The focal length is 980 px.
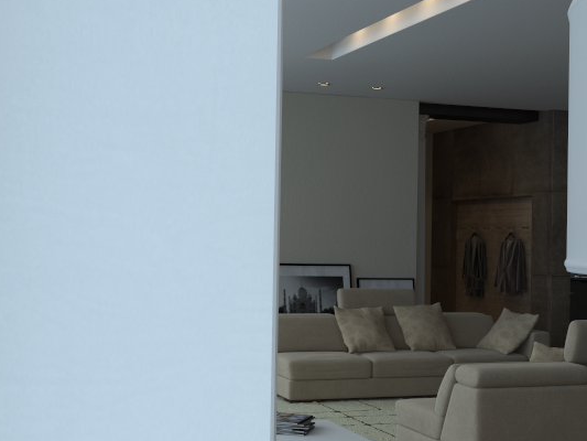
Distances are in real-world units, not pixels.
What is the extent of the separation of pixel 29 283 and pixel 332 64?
847cm

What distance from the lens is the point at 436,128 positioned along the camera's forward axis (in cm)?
1386

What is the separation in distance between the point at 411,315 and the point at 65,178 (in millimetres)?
8694

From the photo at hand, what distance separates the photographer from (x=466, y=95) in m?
10.7

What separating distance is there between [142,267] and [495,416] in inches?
201

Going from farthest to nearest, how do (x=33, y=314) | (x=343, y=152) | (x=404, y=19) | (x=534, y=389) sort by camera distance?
(x=343, y=152) > (x=404, y=19) > (x=534, y=389) > (x=33, y=314)

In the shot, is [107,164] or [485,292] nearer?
[107,164]

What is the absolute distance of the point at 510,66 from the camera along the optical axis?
352 inches

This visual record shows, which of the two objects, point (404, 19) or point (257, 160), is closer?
point (257, 160)

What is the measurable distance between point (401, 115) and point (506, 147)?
2236 mm

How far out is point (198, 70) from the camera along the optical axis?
640mm

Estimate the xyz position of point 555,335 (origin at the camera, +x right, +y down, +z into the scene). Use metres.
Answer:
(3.11, 1.37, 11.74)

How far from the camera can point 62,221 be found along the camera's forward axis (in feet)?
1.99

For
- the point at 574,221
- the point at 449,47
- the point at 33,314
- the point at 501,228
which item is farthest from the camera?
the point at 501,228

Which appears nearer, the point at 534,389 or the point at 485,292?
the point at 534,389

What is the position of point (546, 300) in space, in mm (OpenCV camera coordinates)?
(3019, 953, 11793)

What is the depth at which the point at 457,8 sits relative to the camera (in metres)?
6.74

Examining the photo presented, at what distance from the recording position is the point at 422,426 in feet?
19.8

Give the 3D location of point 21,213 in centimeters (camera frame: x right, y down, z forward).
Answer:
(-17, 0, 60)

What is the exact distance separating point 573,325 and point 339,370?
283cm

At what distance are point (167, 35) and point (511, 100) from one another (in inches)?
426

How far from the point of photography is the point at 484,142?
43.3 ft

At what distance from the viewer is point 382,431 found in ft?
23.3
